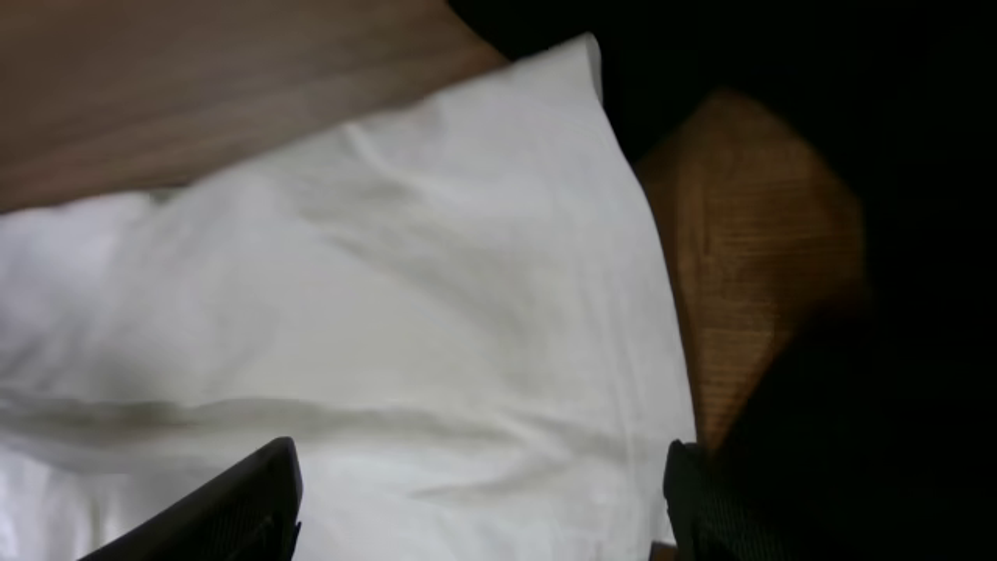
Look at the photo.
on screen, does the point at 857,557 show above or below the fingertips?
below
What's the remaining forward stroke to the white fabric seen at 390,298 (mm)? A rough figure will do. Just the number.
116
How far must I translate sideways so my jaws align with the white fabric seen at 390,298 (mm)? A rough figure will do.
44 left
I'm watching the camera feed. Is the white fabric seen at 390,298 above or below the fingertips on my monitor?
above
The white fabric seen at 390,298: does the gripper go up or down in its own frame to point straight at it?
down
